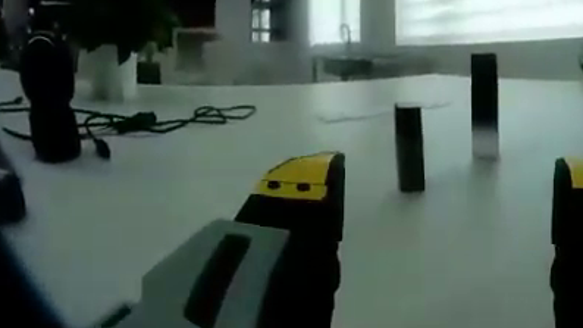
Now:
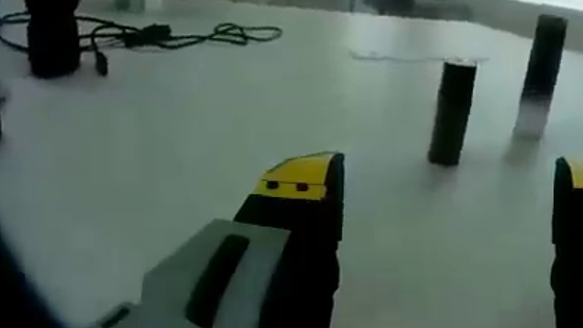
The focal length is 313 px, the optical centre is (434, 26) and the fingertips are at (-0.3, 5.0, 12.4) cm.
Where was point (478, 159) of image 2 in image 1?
[441, 183]
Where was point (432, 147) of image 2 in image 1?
[399, 179]
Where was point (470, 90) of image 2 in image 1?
[419, 126]
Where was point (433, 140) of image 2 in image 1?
[399, 173]
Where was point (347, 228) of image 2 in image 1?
[347, 230]
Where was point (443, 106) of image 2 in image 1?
[400, 143]
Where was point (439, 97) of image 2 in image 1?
[396, 137]
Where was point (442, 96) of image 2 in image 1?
[398, 135]
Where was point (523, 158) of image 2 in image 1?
[485, 177]
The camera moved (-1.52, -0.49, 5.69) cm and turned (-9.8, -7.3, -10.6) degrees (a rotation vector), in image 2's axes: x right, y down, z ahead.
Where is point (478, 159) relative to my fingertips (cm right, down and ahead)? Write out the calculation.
In image 1: (441, 183)
Lens distortion: too large to triangulate
Depth by eye ≈ 24.1 cm
Right of the camera ≈ 3.6 cm
Down from the camera ≈ 11.0 cm
From the fingertips = (right, down, depth) − fingertips = (3.6, 11.0, 24.1) − (-0.3, 5.0, 12.4) = (3.9, 6.0, 11.7) cm
Between the fingers? no
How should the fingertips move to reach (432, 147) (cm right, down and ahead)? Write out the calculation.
In image 1: (399, 179)
Lens distortion: too large to triangulate
Depth by eye ≈ 22.2 cm
Right of the camera ≈ -0.2 cm
Down from the camera ≈ 9.1 cm
From the fingertips = (right, down, depth) − fingertips = (-0.2, 9.1, 22.2) − (-0.3, 5.0, 12.4) = (0.1, 4.1, 9.8) cm
Between the fingers? no
